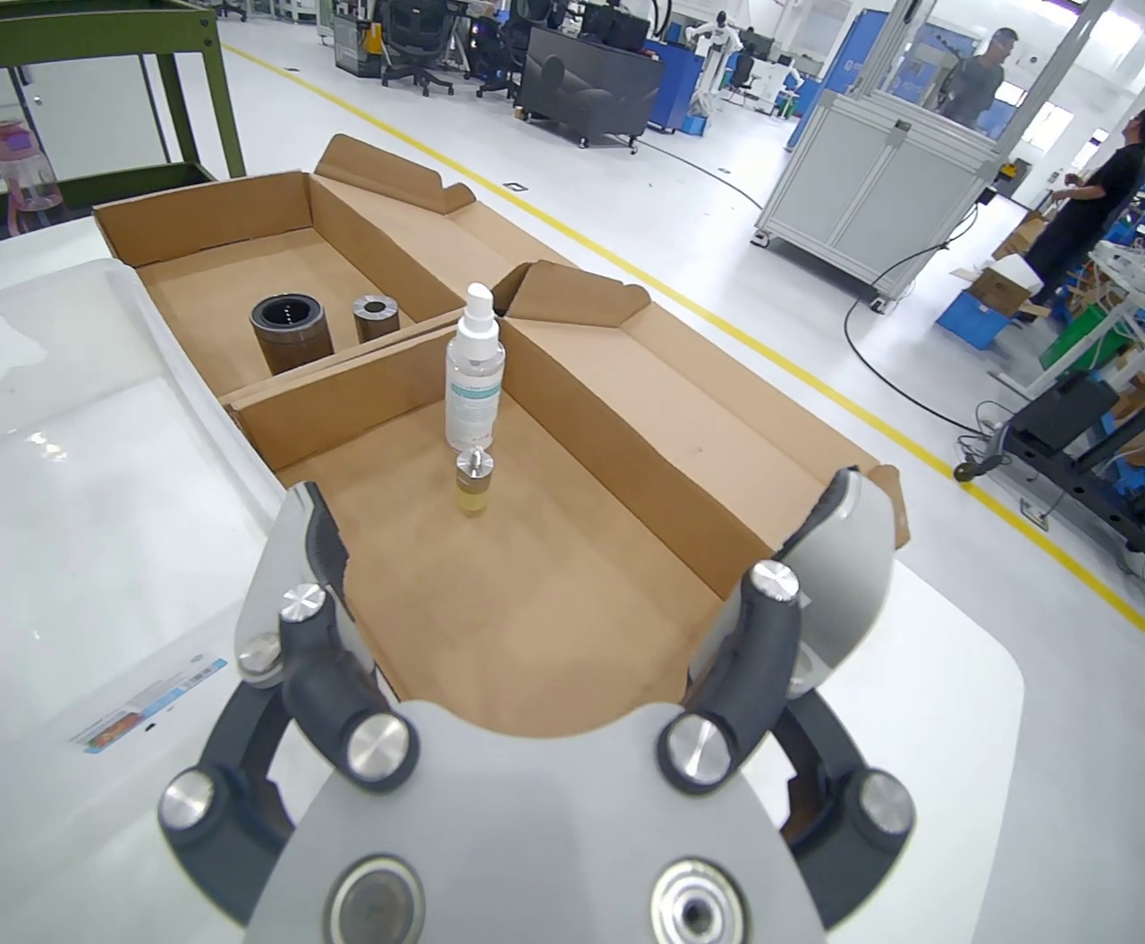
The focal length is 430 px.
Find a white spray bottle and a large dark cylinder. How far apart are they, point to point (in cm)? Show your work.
White spray bottle: pixel (475, 375), depth ≈ 29.0 cm
Large dark cylinder: pixel (286, 332), depth ≈ 30.7 cm
Difference across the image ≈ 14.6 cm
Depth difference = 30.7 − 29.0 = 1.7 cm
Straight-line distance = √(difference across the image² + depth difference²) = √(14.6² + 1.7²) = 14.7 cm
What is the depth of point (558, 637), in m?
0.279
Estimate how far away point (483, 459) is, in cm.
29.5
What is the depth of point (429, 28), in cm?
328.3
